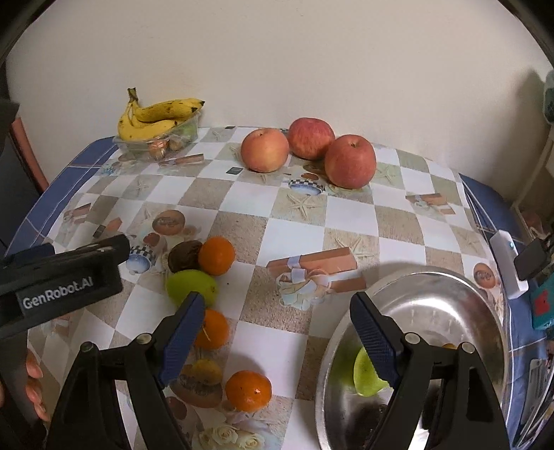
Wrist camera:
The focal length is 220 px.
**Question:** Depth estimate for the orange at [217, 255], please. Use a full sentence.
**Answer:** Along the camera's viewing axis, the orange at [217, 255] is 198 millimetres out.

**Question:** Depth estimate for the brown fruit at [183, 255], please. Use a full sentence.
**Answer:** Along the camera's viewing axis, the brown fruit at [183, 255] is 202 millimetres out.

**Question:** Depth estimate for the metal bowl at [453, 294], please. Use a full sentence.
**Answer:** Along the camera's viewing axis, the metal bowl at [453, 294] is 173 millimetres out.

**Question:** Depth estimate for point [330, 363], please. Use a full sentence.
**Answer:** Along the camera's viewing axis, point [330, 363] is 134 millimetres out.

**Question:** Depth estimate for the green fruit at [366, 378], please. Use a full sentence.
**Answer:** Along the camera's viewing axis, the green fruit at [366, 378] is 126 millimetres out.

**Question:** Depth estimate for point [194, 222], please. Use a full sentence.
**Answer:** Along the camera's viewing axis, point [194, 222] is 260 millimetres out.

